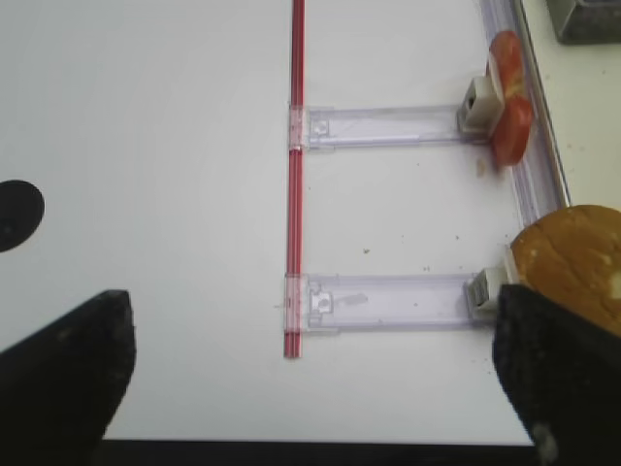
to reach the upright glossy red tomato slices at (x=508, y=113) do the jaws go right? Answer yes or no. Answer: Yes.
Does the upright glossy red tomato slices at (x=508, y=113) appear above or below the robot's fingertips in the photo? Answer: Above.
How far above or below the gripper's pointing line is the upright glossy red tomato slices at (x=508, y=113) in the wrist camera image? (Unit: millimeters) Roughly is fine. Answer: 16 mm up.
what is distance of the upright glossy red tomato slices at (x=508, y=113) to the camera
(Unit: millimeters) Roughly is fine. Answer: 312 mm.
